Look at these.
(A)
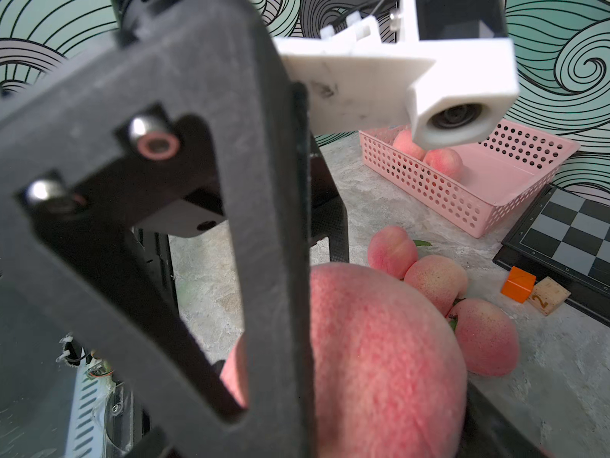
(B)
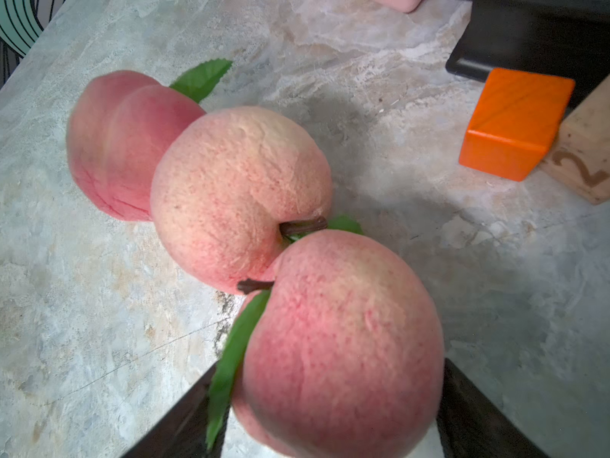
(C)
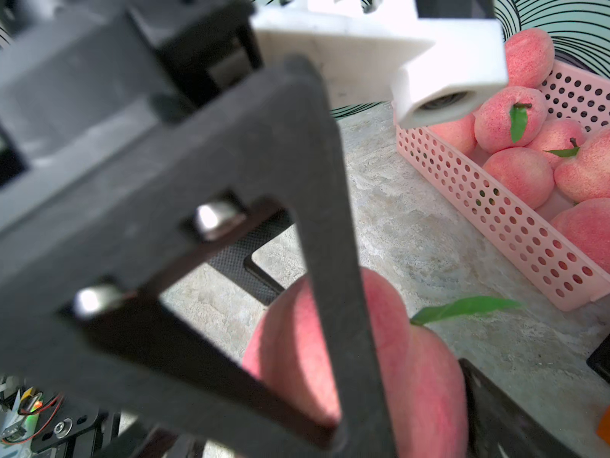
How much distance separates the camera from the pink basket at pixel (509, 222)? 10 inches
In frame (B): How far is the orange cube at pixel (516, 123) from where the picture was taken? 4 inches
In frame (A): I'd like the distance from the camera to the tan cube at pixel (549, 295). 12 inches
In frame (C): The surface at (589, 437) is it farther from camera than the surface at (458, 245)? No
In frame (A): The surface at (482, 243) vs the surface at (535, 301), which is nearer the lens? The surface at (535, 301)
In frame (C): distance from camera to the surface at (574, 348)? 9 inches
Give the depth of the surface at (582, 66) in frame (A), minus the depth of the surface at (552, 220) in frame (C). 5 inches
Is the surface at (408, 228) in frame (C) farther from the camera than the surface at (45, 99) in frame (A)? Yes
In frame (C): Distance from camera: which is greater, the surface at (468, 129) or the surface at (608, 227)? The surface at (468, 129)
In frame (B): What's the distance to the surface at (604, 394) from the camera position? 3 inches
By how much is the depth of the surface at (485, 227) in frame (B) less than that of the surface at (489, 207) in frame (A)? 10 inches
